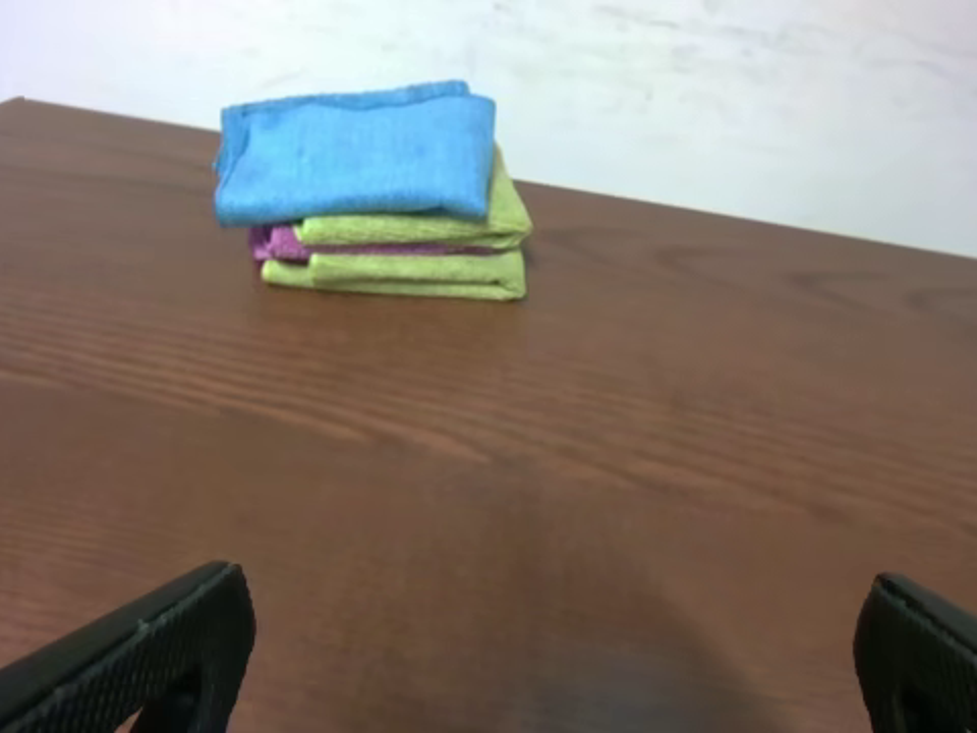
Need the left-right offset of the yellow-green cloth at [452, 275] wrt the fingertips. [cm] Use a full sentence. Laterally, the yellow-green cloth at [452, 275] lies away from the gripper tips by 6.3 cm to the left.
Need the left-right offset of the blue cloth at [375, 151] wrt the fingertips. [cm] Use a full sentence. Laterally, the blue cloth at [375, 151] lies away from the gripper tips by 10.8 cm to the left.
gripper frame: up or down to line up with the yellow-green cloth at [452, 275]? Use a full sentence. In the gripper's own frame, pointing straight at the yellow-green cloth at [452, 275] requires the gripper to move down.
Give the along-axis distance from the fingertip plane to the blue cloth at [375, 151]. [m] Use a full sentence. The forward offset of the blue cloth at [375, 151] from the gripper's fingertips along the tool axis is 0.354 m.
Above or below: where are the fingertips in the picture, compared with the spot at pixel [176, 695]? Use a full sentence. The fingertips appear above the spot at pixel [176, 695] in the picture.
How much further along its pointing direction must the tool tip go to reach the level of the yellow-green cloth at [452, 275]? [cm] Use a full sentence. The fingertips would draw level with the yellow-green cloth at [452, 275] after a forward move of 34.1 cm.
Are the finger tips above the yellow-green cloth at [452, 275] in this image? No.
